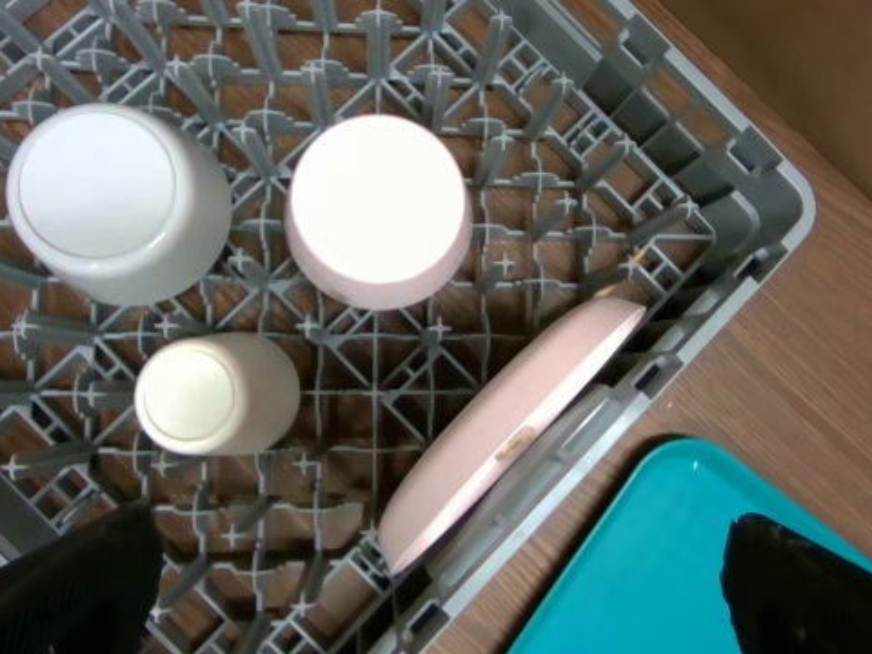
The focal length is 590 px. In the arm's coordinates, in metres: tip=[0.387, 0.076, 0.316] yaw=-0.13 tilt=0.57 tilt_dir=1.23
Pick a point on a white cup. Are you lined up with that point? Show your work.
White cup: pixel (118, 188)
Where the gripper would land: (383, 422)
Error right in the image: about -0.146 m
Error up in the image: about 0.129 m
Image right, in the arm's axes = (cos(yaw), sin(yaw)) = (cos(-0.13), sin(-0.13)) = (0.992, -0.130)
Image up, in the arm's axes = (-sin(yaw), cos(yaw)) = (0.130, 0.992)
Move = error right * image right + error up * image up = -0.146 * (0.992, -0.130) + 0.129 * (0.130, 0.992) = (-0.128, 0.147) m
Goal = tip + move = (0.387, 0.076) + (-0.128, 0.147) = (0.259, 0.223) m
Length of the move = sqrt((-0.128)^2 + 0.147^2) = 0.195 m
Lined up (within 0.02 m)? 0.195 >= 0.02, so no
